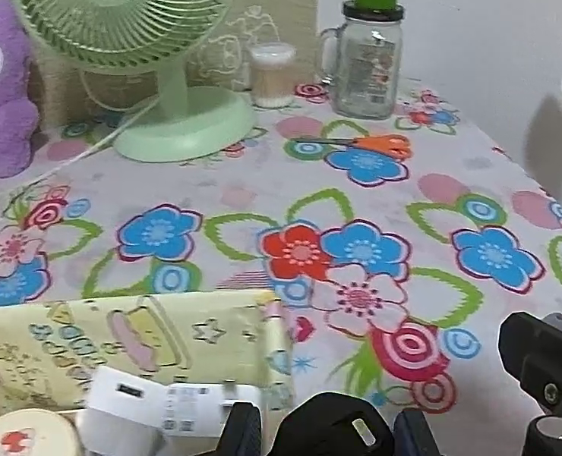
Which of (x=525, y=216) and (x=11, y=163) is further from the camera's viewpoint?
(x=11, y=163)

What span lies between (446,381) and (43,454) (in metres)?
0.24

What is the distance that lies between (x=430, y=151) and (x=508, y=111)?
40.3cm

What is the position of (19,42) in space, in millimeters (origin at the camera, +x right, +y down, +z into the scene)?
(-318, -235, 473)

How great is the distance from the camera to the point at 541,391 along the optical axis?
0.312 ft

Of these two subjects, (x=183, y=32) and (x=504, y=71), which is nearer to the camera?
(x=183, y=32)

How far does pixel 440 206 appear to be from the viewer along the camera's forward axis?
422mm

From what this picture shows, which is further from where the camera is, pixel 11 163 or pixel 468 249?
pixel 11 163

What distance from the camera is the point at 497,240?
15.19 inches

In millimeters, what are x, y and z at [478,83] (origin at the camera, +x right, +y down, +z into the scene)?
(337, -263, 740)

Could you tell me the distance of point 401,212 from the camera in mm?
416

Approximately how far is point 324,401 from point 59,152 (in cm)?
53.7

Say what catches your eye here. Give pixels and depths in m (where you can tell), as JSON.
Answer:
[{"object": "glass jar", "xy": [367, 58]}, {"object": "yellow cartoon-print fabric box", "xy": [165, 327], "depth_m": 0.212}, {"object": "white charger", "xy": [135, 410], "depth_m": 0.202}, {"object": "cotton-swab tub", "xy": [270, 75], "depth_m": 0.577}]

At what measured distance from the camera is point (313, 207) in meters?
0.42

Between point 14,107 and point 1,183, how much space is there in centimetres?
9.4

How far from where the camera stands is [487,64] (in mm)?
718

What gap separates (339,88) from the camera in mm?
564

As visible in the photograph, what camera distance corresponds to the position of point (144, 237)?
1.319 ft
